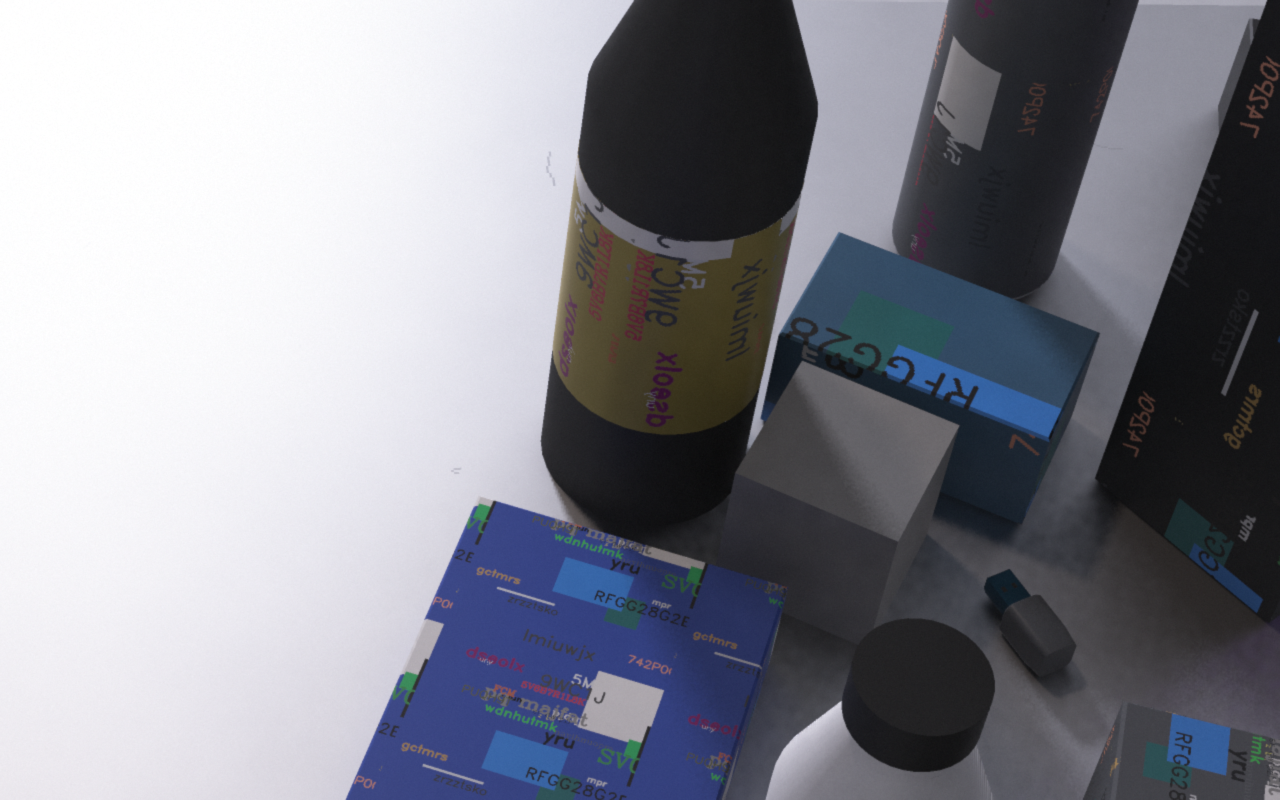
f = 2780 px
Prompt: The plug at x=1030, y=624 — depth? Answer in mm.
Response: 770 millimeters.

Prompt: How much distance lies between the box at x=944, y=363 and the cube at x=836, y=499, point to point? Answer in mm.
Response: 72 millimeters.

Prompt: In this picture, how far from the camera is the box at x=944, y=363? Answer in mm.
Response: 797 millimeters.

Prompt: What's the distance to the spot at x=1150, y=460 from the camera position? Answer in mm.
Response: 802 millimeters.

